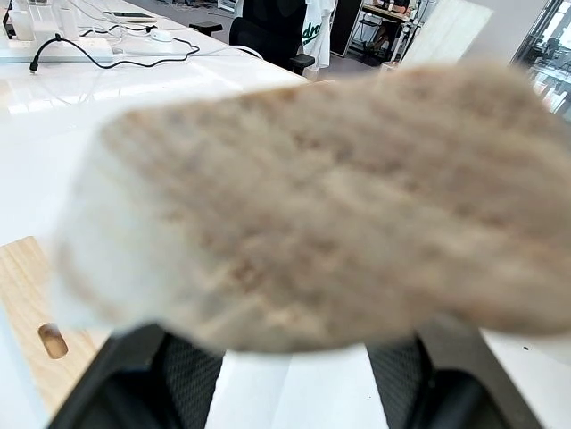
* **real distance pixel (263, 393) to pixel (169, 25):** 44.4 in
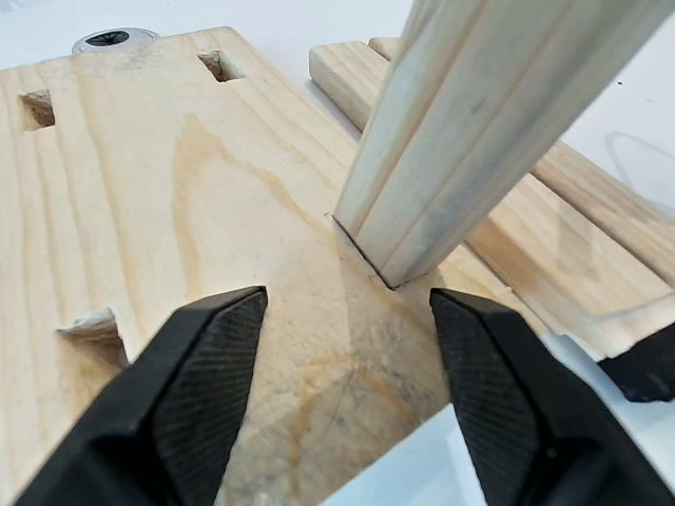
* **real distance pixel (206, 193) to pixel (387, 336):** 3.3 in
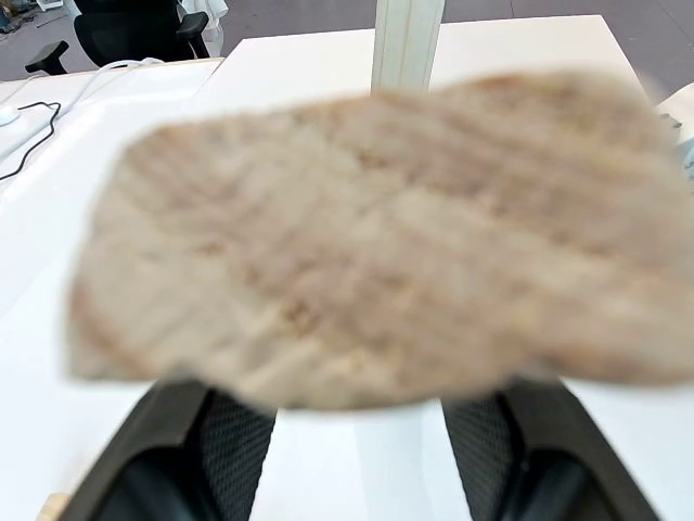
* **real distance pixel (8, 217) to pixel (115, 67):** 18.7 in
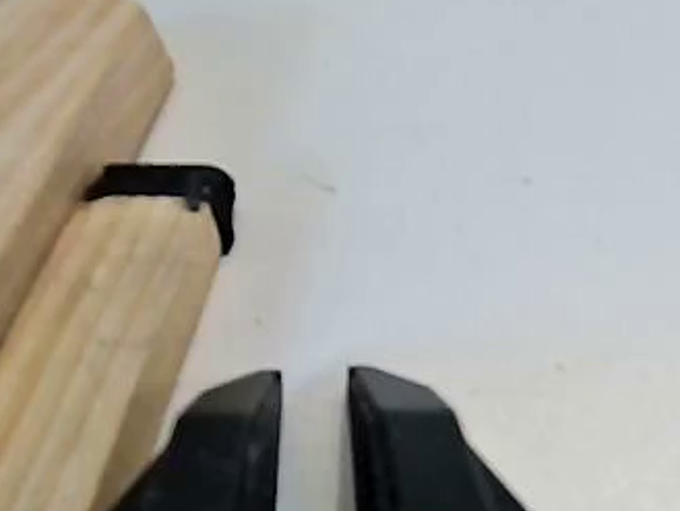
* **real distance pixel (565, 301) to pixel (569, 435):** 1.0 in
